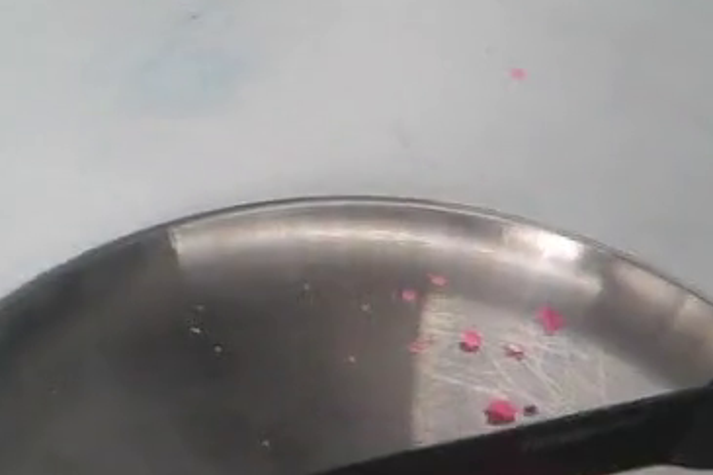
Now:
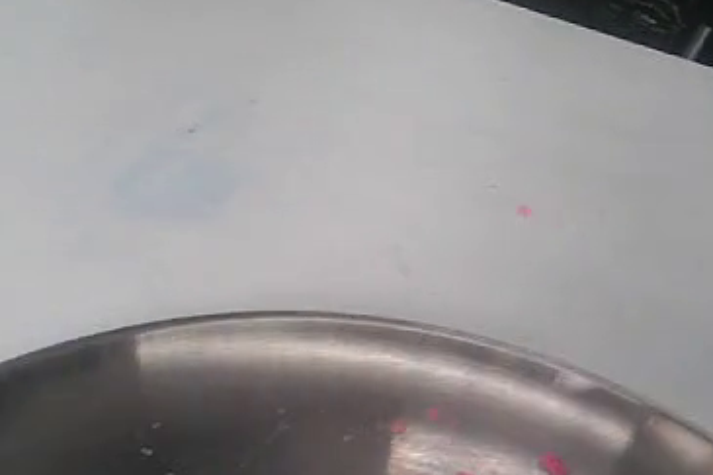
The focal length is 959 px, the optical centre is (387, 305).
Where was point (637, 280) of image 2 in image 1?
[624, 135]
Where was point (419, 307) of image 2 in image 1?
[422, 180]
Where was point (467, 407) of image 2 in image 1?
[469, 272]
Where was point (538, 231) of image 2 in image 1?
[530, 94]
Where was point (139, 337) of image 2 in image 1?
[173, 232]
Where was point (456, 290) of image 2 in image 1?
[455, 160]
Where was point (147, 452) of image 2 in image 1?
[196, 330]
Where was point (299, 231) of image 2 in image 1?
[306, 113]
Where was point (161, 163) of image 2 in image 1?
[170, 54]
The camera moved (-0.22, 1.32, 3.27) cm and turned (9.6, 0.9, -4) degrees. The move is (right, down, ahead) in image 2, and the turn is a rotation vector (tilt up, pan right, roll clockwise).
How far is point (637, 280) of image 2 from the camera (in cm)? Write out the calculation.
Match in image 1: (624, 135)
Lens distortion: small
Without the rotation = (624, 135) rotated by (-9.6, -0.9, 4) degrees = (610, 314)
Shift in y = 314 - 280 = 34 px
Pixels from centre = 314 - 305 = 9 px
Depth = (focal length · move down - pixels from centre · move ahead) / shift = (959 · 1.32 - 9 · 3.27) / 34 = (1265.88 - 29.43) / 34 = 1236.45 / 34 = 36.4 cm
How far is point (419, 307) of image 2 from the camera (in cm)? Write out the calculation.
Match in image 1: (422, 180)
Lens distortion: small
Without the rotation = (422, 180) rotated by (-9.6, -0.9, 4) degrees = (410, 343)
Shift in y = 343 - 307 = 36 px
Pixels from centre = 343 - 305 = 38 px
Depth = (focal length · move down - pixels from centre · move ahead) / shift = (959 · 1.32 - 38 · 3.27) / 36 = (1265.88 - 124.26) / 36 = 1141.62 / 36 = 31.7 cm
